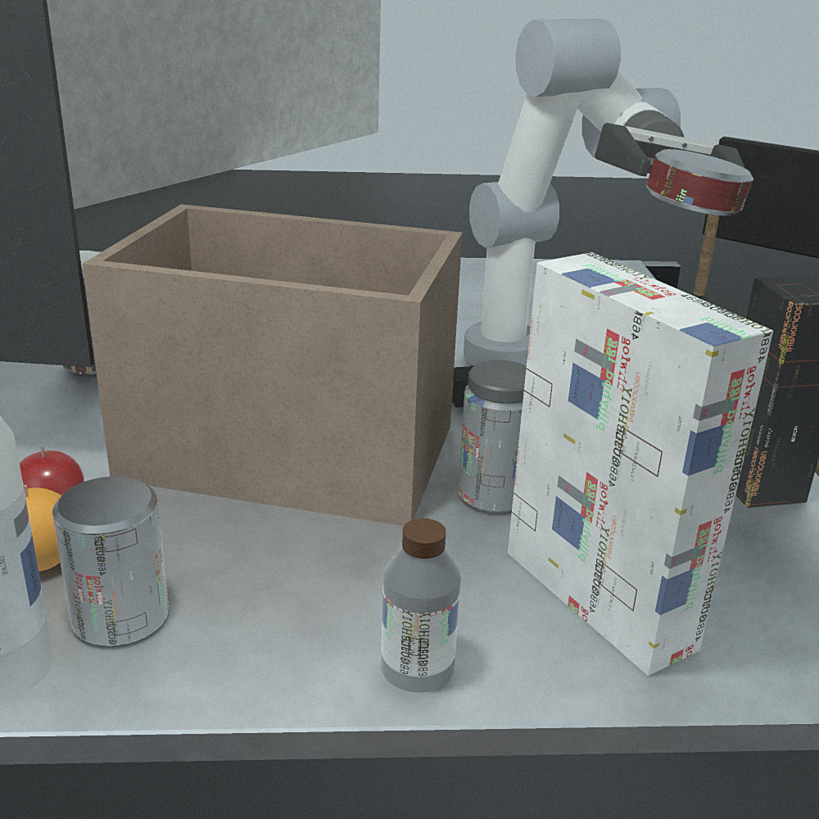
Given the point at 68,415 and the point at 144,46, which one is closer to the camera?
the point at 68,415

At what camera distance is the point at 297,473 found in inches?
34.41

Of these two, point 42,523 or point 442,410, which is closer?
point 42,523

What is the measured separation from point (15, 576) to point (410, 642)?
27.2 centimetres

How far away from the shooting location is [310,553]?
83.2 cm

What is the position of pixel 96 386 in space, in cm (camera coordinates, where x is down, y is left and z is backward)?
(-2.6, 36.3, -110.2)

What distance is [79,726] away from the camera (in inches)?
25.54

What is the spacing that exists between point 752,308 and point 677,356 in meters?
0.319

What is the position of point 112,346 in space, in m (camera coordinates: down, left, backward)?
(-0.057, 0.267, -0.856)

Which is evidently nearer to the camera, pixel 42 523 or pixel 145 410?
pixel 42 523

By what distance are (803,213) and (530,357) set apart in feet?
5.658

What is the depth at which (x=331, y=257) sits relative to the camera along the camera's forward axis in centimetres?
97.4

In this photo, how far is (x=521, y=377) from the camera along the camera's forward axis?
857mm

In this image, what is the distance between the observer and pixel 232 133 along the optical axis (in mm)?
5187

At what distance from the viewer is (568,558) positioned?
2.507 feet

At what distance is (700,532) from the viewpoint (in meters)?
0.667

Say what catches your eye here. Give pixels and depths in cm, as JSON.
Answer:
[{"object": "jar", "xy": [491, 435], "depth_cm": 85.4}, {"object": "bottle", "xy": [420, 610], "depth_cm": 65.3}]

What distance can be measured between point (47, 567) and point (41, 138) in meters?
0.353
